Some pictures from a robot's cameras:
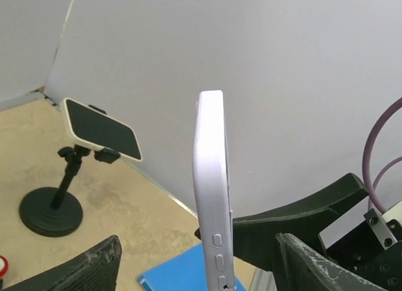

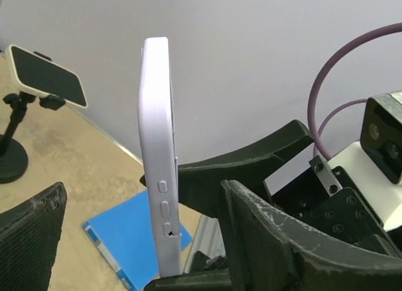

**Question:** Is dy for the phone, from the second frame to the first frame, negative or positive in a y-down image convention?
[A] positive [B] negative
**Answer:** A

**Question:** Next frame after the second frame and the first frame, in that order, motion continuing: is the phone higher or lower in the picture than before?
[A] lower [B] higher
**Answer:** A

